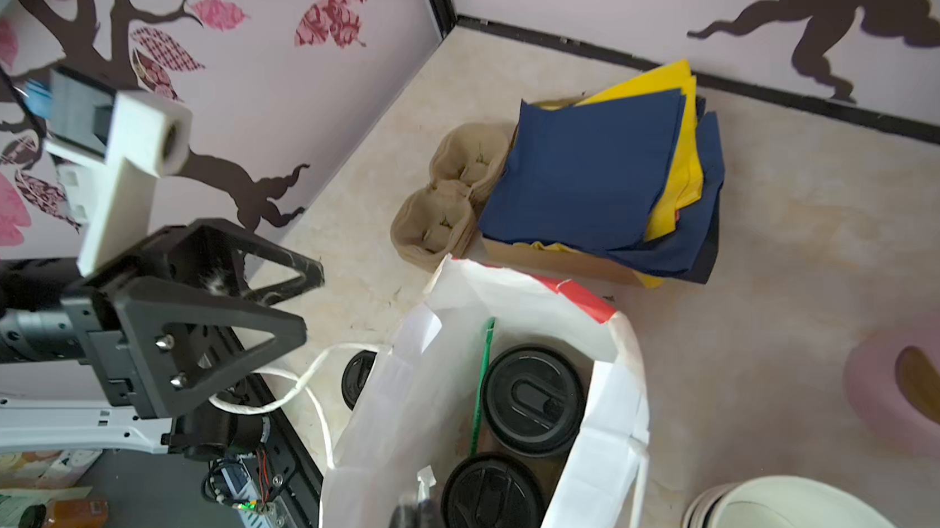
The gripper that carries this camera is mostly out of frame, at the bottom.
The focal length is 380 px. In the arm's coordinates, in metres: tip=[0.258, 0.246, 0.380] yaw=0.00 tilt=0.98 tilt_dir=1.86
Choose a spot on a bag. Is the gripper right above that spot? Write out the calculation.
Bag: pixel (410, 424)
Spot straight below the gripper: (532, 508)
Offset right in the image: about -0.077 m
Offset up in the image: about 0.056 m
Image right, in the arm's axes = (cos(yaw), sin(yaw)) = (cos(0.00), sin(0.00)) = (1.000, 0.000)
Image up, in the arm's axes = (-sin(yaw), cos(yaw)) = (0.000, 1.000)
Move = offset right * image right + offset up * image up = -0.077 * (1.000, 0.000) + 0.056 * (0.000, 1.000) = (-0.077, 0.056) m
Goal = tip + move = (0.258, 0.246) + (-0.077, 0.056) = (0.181, 0.302) m
Length of the move = sqrt((-0.077)^2 + 0.056^2) = 0.095 m
Lined up (within 0.02 m)? 0.095 >= 0.02, so no
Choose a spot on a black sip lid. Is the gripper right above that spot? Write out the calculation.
Black sip lid: pixel (533, 391)
Spot straight below the gripper: (532, 508)
Offset right in the image: about 0.014 m
Offset up in the image: about 0.081 m
Image right, in the arm's axes = (cos(yaw), sin(yaw)) = (cos(0.00), sin(0.00)) = (1.000, 0.000)
Image up, in the arm's axes = (-sin(yaw), cos(yaw)) = (0.000, 1.000)
Move = offset right * image right + offset up * image up = 0.014 * (1.000, 0.000) + 0.081 * (0.000, 1.000) = (0.014, 0.081) m
Goal = tip + move = (0.258, 0.246) + (0.014, 0.081) = (0.272, 0.327) m
Length of the move = sqrt(0.014^2 + 0.081^2) = 0.082 m
Lined up (within 0.02 m)? 0.082 >= 0.02, so no
